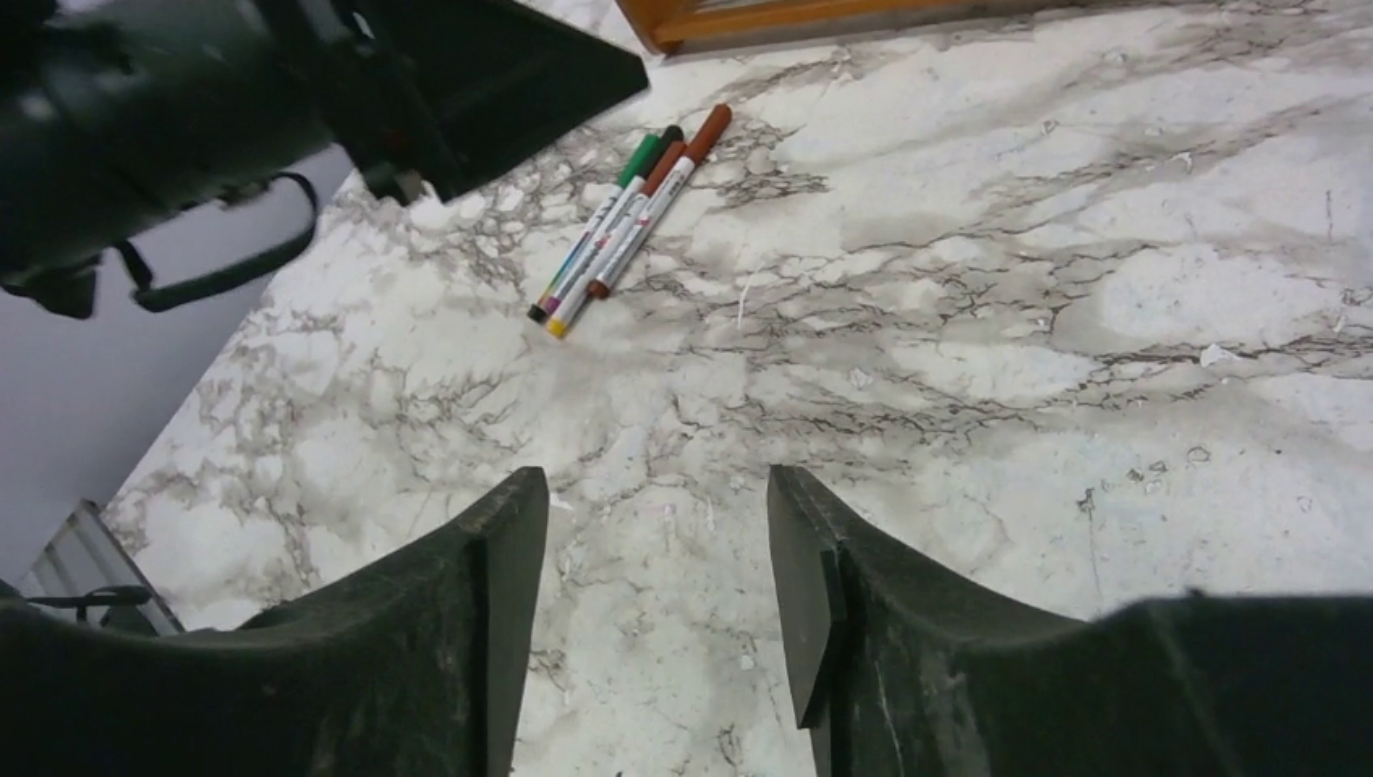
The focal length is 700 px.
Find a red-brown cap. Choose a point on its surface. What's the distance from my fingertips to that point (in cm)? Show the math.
Where the fingertips would meet: pixel (659, 480), depth ~ 14.9 cm
Red-brown cap: pixel (722, 114), depth ~ 42.2 cm
Ahead = object depth - fingertip depth = 42.2 - 14.9 = 27.3 cm
Right of the fingertips ~ 2.6 cm
Down from the fingertips ~ -18.7 cm
Straight-line distance = sqrt(ahead**2 + right**2 + down**2) = sqrt(27.3**2 + 2.6**2 + (-18.7)**2) = 33.2 cm
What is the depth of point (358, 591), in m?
0.081
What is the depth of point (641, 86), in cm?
24.7
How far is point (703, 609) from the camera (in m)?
0.281
